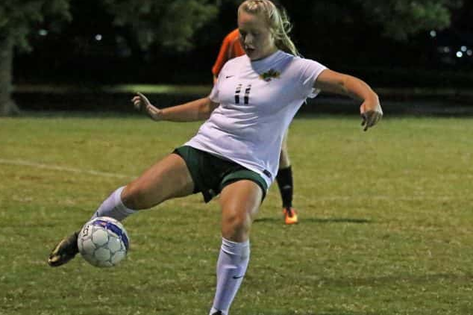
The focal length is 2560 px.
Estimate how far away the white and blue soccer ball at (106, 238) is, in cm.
1505.5
